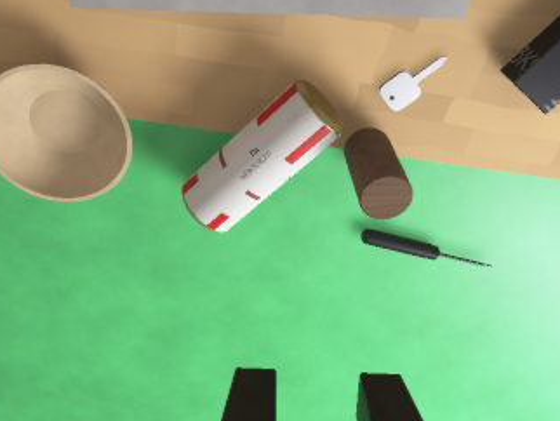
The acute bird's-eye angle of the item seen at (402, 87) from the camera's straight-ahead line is 56°.
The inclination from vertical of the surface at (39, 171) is 46°.
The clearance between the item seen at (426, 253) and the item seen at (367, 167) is 61mm.
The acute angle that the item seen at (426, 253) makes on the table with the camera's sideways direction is 18°.
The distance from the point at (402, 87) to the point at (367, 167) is 77mm.
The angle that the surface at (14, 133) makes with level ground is 38°.
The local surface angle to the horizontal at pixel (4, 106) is 43°.
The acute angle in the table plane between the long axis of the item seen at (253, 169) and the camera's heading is 51°.
